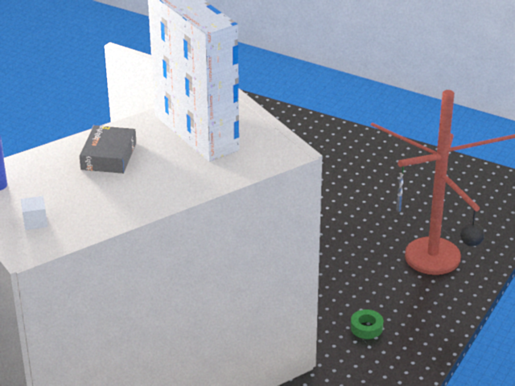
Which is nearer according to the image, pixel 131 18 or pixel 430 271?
pixel 430 271

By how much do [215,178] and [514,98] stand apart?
2626 millimetres

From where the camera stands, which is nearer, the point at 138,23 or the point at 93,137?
the point at 93,137

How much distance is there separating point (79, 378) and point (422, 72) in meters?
2.810

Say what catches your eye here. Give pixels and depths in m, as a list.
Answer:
- ball [472, 234]: 2.308 m

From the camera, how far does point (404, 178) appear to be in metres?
2.741

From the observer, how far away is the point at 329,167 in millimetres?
2773

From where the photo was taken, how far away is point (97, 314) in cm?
191.3

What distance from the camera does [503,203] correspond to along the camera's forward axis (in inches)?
105.01

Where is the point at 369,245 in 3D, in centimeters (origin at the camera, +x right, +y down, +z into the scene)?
(22.0, 10.3, 255.4)

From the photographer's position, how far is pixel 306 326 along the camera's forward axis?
2.202 meters

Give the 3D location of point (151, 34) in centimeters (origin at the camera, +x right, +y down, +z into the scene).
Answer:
(-16.4, -24.6, 202.1)

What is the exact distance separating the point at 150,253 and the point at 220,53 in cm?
31.1

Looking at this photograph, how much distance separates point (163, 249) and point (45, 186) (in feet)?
0.675

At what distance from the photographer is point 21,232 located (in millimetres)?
1863

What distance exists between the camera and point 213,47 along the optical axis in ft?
6.214

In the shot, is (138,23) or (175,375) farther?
(138,23)

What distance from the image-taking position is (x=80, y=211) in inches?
74.85
